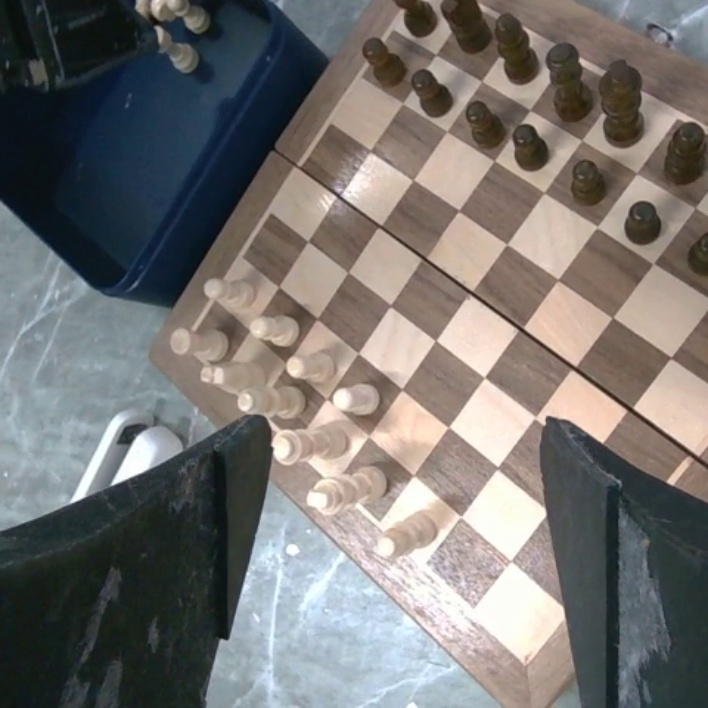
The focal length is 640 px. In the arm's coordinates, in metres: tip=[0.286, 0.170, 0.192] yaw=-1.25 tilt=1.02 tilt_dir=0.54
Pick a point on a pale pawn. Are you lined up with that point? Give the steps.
Pale pawn: at (272, 397)
Spot straight below the gripper: (533, 426)
Gap right in the image ≈ -0.123 m
Gap up in the image ≈ 0.014 m
Image right, in the arm's axes = (cos(yaw), sin(yaw)) = (cos(-1.25), sin(-1.25)) = (0.315, -0.949)
Image up, in the arm's axes = (-sin(yaw), cos(yaw)) = (0.949, 0.315)
Move = gap right × image right + gap up × image up = -0.123 × (0.315, -0.949) + 0.014 × (0.949, 0.315) = (-0.025, 0.121) m
Goal = tip + move = (0.286, 0.170) + (-0.025, 0.121) = (0.261, 0.291) m
Length of the move = √((-0.025)² + 0.121²) = 0.124 m
Lined up (within 0.02 m)? 0.124 ≥ 0.02, so no
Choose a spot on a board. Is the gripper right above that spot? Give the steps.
Board: at (471, 384)
Spot straight below the gripper: (533, 426)
Gap right in the image ≈ -0.029 m
Gap up in the image ≈ 0.020 m
Image right, in the arm's axes = (cos(yaw), sin(yaw)) = (cos(-1.25), sin(-1.25)) = (0.315, -0.949)
Image up, in the arm's axes = (-sin(yaw), cos(yaw)) = (0.949, 0.315)
Move = gap right × image right + gap up × image up = -0.029 × (0.315, -0.949) + 0.020 × (0.949, 0.315) = (0.010, 0.034) m
Goal = tip + move = (0.286, 0.170) + (0.010, 0.034) = (0.296, 0.204) m
Length of the move = √(0.010² + 0.034²) = 0.035 m
Lined up (within 0.02 m)? 0.035 ≥ 0.02, so no
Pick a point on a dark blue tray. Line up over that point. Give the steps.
Dark blue tray: at (120, 161)
Spot straight below the gripper: (533, 426)
Gap right in the image ≈ -0.277 m
Gap up in the image ≈ 0.177 m
Image right, in the arm's axes = (cos(yaw), sin(yaw)) = (cos(-1.25), sin(-1.25)) = (0.315, -0.949)
Image up, in the arm's axes = (-sin(yaw), cos(yaw)) = (0.949, 0.315)
Move = gap right × image right + gap up × image up = -0.277 × (0.315, -0.949) + 0.177 × (0.949, 0.315) = (0.081, 0.319) m
Goal = tip + move = (0.286, 0.170) + (0.081, 0.319) = (0.367, 0.489) m
Length of the move = √(0.081² + 0.319²) = 0.329 m
Lined up before the move (within 0.02 m)? 0.329 ≥ 0.02, so no
